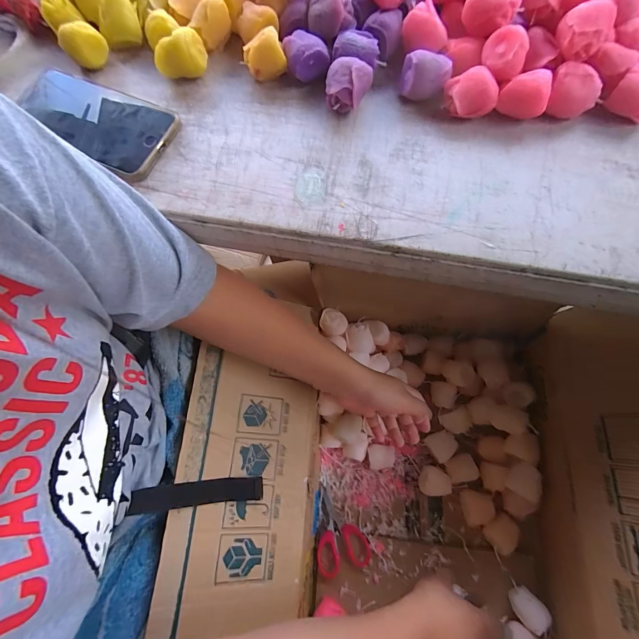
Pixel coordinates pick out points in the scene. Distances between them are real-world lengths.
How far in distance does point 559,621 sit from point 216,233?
57.4 cm

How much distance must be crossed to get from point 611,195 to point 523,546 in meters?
0.448

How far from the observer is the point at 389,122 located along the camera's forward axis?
324 mm

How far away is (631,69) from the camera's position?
30.1 centimetres

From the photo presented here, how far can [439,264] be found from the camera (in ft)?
0.953

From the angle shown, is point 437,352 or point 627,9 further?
point 437,352

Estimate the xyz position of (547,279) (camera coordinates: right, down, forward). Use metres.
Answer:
(0.186, -0.032, 0.280)

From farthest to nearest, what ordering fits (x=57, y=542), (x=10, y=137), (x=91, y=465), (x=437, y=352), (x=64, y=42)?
(x=437, y=352), (x=64, y=42), (x=91, y=465), (x=57, y=542), (x=10, y=137)

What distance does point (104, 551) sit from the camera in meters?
0.250

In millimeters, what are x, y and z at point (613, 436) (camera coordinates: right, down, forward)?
(306, 121, 356)

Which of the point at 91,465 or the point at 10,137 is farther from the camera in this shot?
the point at 91,465

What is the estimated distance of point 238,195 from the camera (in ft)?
1.001

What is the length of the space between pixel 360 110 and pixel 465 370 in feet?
1.187

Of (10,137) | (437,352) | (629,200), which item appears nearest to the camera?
(10,137)

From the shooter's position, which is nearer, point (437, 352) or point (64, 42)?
point (64, 42)

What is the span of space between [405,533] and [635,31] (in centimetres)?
60.7

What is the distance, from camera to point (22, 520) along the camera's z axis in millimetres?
207

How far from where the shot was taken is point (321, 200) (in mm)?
300

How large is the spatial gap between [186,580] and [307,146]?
0.451 meters

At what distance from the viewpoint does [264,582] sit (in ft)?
1.244

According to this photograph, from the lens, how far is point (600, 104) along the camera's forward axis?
30.9cm

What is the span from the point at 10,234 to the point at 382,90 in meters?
0.331

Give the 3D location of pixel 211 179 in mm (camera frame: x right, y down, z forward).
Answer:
(-98, -127, 310)
